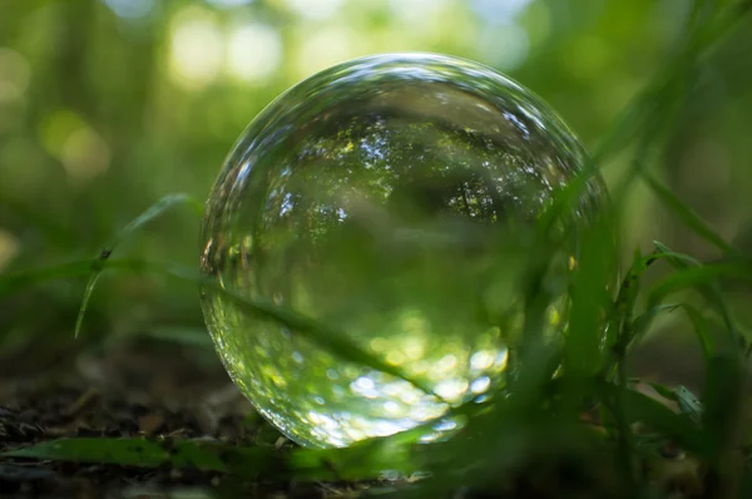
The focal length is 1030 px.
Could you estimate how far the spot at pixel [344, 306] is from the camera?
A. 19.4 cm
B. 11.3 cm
A. 19.4 cm
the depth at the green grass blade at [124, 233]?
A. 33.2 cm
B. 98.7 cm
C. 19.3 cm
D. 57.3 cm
C. 19.3 cm
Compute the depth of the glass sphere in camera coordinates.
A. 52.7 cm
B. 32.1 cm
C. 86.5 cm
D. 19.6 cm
D. 19.6 cm
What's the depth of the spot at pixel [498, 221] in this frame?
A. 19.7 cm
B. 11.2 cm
A. 19.7 cm
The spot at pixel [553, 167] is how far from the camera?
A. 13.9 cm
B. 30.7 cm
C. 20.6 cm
C. 20.6 cm
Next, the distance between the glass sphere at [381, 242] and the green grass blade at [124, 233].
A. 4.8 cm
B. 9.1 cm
A. 4.8 cm
